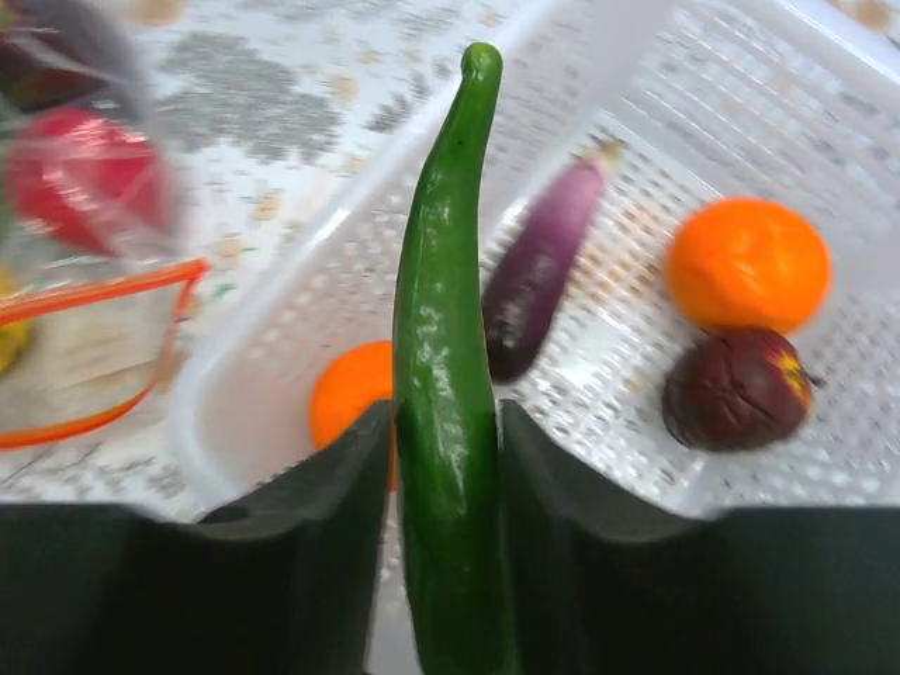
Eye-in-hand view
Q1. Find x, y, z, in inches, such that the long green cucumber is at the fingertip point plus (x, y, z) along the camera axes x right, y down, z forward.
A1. (0.0, -0.7, -0.3)

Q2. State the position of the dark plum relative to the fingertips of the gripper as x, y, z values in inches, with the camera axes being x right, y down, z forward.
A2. (5.3, 0.1, 4.3)

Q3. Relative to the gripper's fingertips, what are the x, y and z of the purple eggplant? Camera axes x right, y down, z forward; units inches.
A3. (2.0, -2.2, 5.5)

